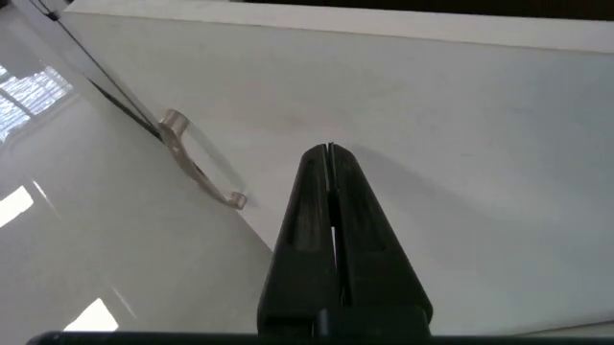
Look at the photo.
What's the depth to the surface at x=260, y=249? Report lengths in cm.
86.9 cm
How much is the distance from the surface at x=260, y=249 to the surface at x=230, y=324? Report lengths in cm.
19.8 cm
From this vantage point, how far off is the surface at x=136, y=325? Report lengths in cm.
82.2 cm
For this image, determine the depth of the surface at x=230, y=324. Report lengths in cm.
78.6 cm
